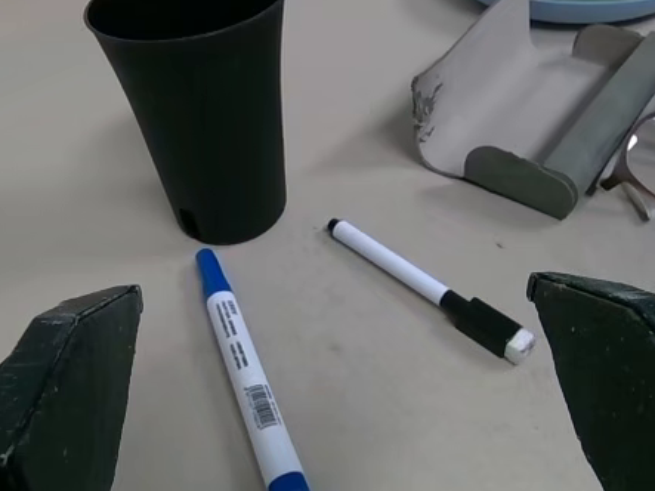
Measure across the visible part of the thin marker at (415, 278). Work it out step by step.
Actual span ≈ 9.7 cm
Endpoints: (329, 221), (529, 354)
Span in pixels = √((529 − 329)² + (354 − 221)²) = 240 px
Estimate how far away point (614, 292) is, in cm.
8.3
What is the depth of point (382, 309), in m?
0.228
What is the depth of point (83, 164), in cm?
30.9
